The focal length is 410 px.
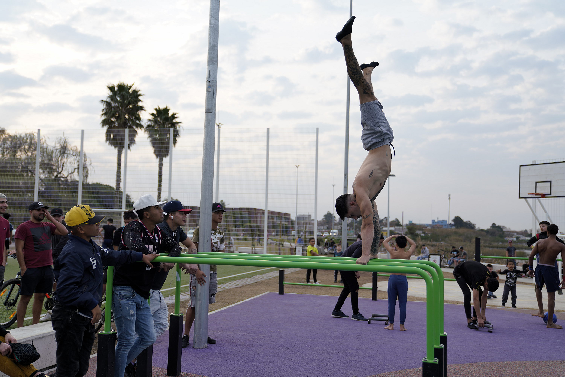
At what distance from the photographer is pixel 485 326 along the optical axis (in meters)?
7.55

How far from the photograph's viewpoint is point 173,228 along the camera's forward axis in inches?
189

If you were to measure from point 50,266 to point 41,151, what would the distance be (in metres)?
15.2

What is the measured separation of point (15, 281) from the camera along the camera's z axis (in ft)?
21.8

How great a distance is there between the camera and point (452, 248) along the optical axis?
2562 cm

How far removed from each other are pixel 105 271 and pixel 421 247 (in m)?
21.7

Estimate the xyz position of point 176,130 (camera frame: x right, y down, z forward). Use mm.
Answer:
(-4637, -2544, 17938)

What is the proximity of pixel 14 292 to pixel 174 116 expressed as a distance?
61.2 feet

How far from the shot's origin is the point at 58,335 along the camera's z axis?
123 inches

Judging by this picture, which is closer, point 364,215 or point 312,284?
point 364,215

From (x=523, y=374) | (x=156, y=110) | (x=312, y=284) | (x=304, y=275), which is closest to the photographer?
(x=523, y=374)

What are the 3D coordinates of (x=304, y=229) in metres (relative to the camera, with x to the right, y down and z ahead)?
(0.86, 1.61, 15.95)

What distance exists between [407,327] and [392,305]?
0.60 metres

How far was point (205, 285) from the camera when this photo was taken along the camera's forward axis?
5168 millimetres

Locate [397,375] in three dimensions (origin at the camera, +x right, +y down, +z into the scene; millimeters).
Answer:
(1362, 2207, 4836)

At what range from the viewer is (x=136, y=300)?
3568mm

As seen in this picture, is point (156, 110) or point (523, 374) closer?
point (523, 374)

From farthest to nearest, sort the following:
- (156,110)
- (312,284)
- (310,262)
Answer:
(156,110) > (312,284) > (310,262)

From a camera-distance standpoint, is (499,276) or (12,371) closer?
(12,371)

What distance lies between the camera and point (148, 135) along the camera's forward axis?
17391mm

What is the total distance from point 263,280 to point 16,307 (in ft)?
29.9

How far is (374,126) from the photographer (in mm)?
3873

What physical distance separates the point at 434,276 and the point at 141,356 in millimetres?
2923
